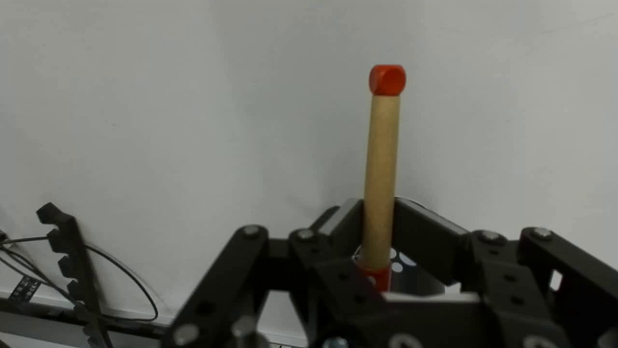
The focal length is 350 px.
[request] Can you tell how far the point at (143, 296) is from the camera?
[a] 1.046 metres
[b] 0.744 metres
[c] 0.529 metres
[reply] c
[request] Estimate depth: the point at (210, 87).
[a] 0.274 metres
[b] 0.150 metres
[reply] a
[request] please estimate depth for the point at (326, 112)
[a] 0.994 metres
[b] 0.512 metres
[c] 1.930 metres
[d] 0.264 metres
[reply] d
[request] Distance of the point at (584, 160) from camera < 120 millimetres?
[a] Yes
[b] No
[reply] b
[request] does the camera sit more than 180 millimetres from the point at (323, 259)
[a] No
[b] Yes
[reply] a
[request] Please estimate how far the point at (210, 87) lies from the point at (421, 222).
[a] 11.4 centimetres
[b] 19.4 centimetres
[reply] b
